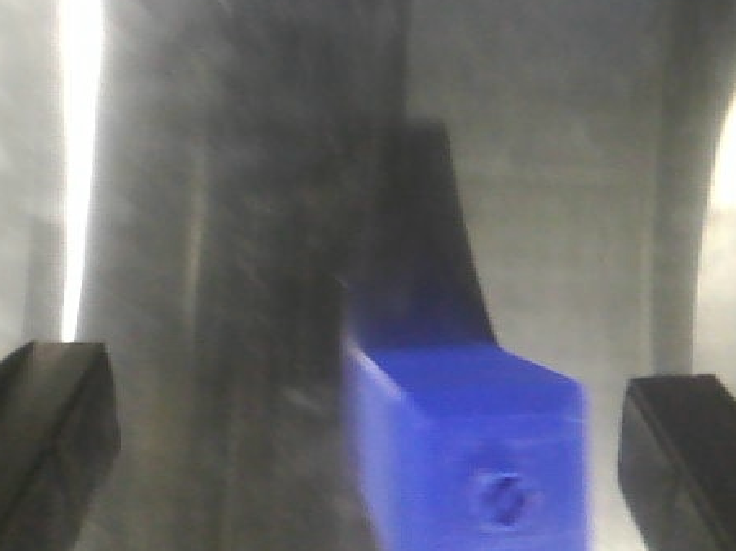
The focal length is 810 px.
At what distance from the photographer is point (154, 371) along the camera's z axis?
0.218m

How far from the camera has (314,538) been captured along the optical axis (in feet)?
0.750

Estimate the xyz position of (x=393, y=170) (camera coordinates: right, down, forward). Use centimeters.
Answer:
(0.8, -3.1, 23.8)

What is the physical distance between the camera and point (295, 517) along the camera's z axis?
227mm

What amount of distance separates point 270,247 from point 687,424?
0.490 feet

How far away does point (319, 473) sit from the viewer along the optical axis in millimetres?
228

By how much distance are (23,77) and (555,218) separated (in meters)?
0.155

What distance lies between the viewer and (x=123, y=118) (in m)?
0.217

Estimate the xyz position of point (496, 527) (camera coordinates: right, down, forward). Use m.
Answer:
(0.027, 0.052, 0.172)

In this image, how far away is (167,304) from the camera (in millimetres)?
221

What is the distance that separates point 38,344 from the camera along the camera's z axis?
117 millimetres

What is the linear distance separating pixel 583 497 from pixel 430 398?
0.038 meters

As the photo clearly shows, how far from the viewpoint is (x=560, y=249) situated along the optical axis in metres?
0.240

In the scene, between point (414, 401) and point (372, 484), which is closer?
point (414, 401)

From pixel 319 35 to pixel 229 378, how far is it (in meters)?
0.099

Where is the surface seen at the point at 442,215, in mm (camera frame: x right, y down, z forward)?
(22, -18, 238)

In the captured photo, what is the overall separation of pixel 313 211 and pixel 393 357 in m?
0.048

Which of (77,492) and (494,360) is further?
(494,360)

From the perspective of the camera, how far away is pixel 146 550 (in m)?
0.220

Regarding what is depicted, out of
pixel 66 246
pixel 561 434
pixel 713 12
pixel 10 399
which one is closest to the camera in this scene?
pixel 10 399

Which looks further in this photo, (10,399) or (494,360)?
(494,360)

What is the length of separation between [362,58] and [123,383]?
0.363ft

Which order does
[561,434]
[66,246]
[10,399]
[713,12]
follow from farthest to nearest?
[713,12]
[66,246]
[561,434]
[10,399]
